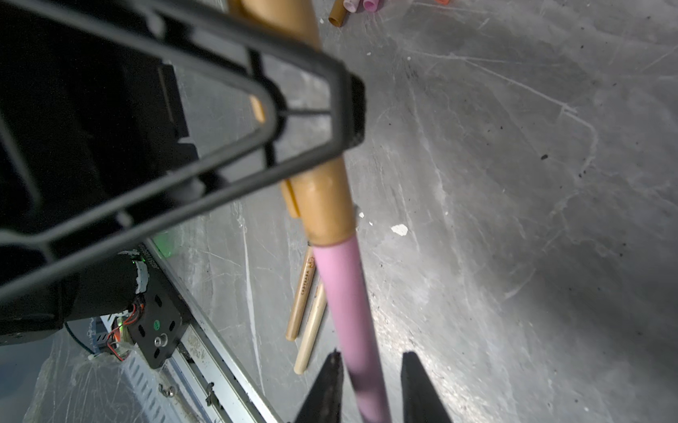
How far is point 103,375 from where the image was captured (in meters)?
0.366

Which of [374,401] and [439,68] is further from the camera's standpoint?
[439,68]

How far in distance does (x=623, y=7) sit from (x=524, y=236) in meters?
0.155

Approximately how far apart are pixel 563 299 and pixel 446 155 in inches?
4.68

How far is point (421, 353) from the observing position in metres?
0.195

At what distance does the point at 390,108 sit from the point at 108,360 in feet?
1.416

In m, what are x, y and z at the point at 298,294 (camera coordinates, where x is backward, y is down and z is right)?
(-0.241, 0.068, -0.032)

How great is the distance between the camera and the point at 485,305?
0.582ft

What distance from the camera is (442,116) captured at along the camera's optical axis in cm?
20.6

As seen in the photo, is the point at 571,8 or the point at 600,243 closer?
the point at 600,243

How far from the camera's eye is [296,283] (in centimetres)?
25.4

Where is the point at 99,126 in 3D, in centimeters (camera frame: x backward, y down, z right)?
(-7.1, -1.9, -5.6)

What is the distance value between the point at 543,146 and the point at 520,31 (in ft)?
0.277

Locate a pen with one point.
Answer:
[324, 204]

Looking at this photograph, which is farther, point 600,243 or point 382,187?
point 382,187

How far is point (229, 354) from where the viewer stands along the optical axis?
11.13 inches

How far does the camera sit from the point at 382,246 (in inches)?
8.59

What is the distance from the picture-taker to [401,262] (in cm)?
20.9
